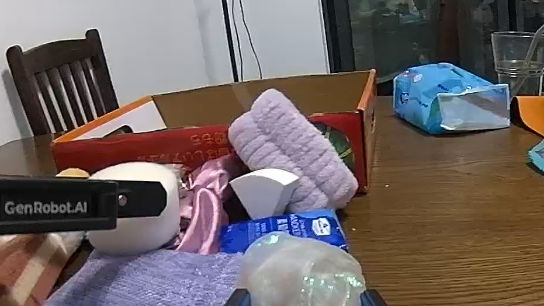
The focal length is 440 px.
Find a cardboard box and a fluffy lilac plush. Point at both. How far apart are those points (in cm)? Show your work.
Cardboard box: pixel (124, 141), depth ≈ 37.9 cm
Fluffy lilac plush: pixel (270, 135), depth ≈ 30.5 cm
Gap in the image plane ≈ 14.5 cm
Depth gap = 37.9 - 30.5 = 7.4 cm
Distance = √(gap in the image plane² + depth gap²) = √(14.5² + 7.4²) = 16.3 cm
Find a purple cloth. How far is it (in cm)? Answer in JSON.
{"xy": [203, 201], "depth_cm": 28.1}
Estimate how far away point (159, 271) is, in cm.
21.3
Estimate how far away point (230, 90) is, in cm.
57.5
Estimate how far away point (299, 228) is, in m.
0.266
